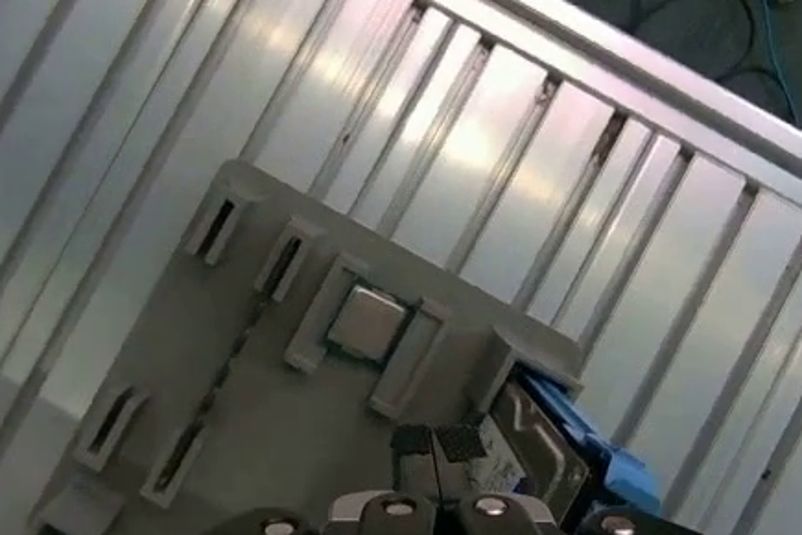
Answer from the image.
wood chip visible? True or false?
false

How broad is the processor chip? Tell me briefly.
Something like 3.1 cm.

